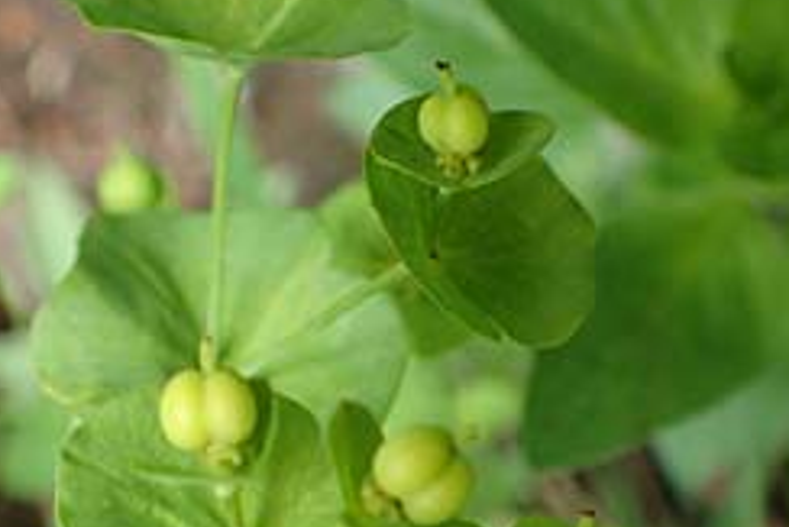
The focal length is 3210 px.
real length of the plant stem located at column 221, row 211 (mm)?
14
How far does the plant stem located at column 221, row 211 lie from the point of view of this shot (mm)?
151
